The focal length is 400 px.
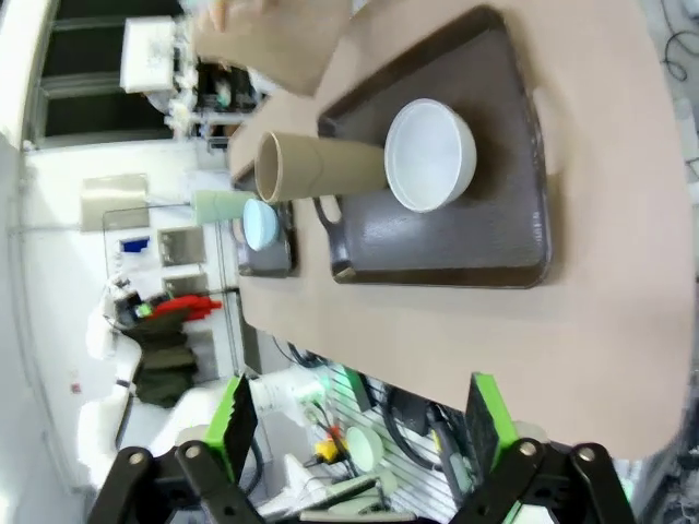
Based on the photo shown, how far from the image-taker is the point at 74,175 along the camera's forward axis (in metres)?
3.605

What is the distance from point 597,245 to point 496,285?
0.106 meters

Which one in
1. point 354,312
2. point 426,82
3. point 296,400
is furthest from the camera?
point 296,400

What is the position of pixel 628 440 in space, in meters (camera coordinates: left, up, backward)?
(-0.250, -0.154, -0.271)

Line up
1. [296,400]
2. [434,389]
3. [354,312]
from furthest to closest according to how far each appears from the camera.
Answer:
1. [296,400]
2. [354,312]
3. [434,389]

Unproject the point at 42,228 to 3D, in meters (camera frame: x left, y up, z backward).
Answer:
(3.452, 0.454, -3.457)

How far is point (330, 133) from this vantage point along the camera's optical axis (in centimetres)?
62.5

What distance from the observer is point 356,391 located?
0.941m

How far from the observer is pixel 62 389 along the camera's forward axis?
3.658 m

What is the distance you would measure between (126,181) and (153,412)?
265.2 cm

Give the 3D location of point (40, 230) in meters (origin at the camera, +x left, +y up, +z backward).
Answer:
(3.466, 0.430, -3.453)

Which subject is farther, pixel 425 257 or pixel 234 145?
pixel 234 145

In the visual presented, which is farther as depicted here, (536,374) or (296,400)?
(296,400)

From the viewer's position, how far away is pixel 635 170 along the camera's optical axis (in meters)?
0.253

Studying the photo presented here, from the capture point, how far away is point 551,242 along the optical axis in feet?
1.024

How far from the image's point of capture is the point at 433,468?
28.91 inches

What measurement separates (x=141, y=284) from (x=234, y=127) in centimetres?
210.2

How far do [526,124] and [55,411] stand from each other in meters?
5.290

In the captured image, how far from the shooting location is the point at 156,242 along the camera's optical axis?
4.218m

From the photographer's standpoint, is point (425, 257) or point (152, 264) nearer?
point (425, 257)

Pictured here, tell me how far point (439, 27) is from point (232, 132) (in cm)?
363.9

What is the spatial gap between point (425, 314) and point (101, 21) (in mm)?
5223

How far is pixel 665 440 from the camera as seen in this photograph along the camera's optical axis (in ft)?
0.781
